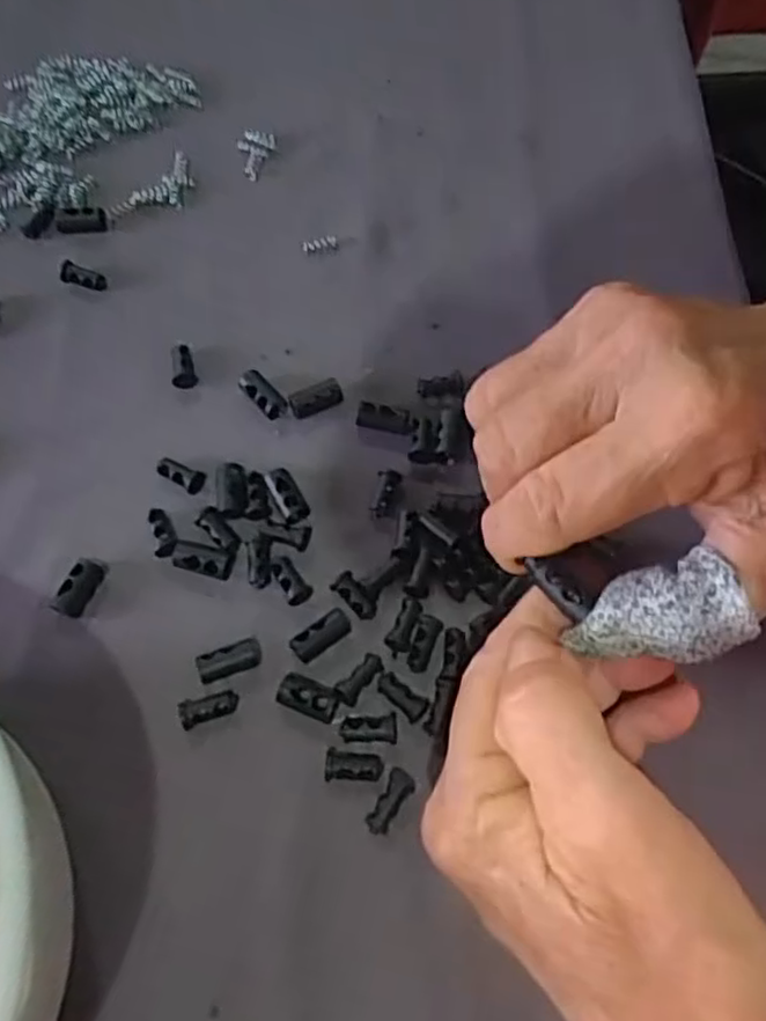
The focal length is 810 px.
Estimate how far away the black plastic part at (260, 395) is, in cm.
29.1
